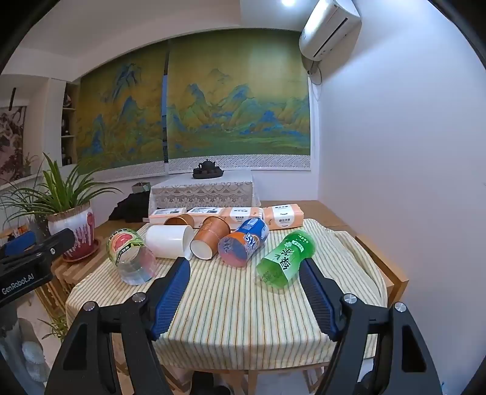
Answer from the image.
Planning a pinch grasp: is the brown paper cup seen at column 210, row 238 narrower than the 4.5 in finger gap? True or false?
True
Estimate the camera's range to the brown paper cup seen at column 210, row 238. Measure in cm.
It's roughly 37.9 cm from the lens.
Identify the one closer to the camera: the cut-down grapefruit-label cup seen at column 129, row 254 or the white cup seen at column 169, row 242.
The closer one is the cut-down grapefruit-label cup.
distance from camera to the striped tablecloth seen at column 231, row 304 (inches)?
Its depth is about 10.4 in.
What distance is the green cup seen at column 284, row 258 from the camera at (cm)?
I'd estimate 28.6 cm.
